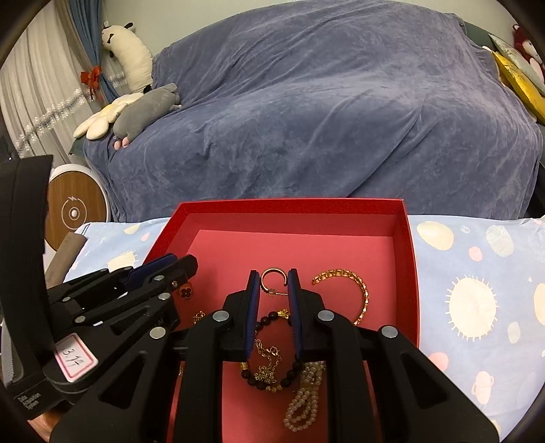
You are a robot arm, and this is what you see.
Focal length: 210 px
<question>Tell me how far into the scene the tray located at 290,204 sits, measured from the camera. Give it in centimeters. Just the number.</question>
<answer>19.5</answer>
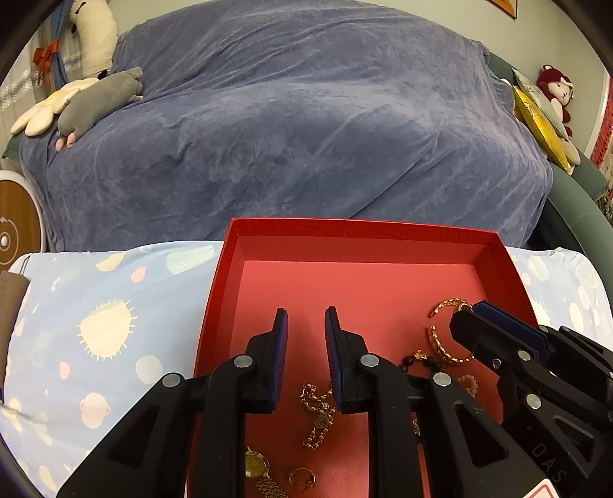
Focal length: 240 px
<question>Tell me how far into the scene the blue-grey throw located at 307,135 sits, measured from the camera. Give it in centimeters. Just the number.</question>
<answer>52.0</answer>
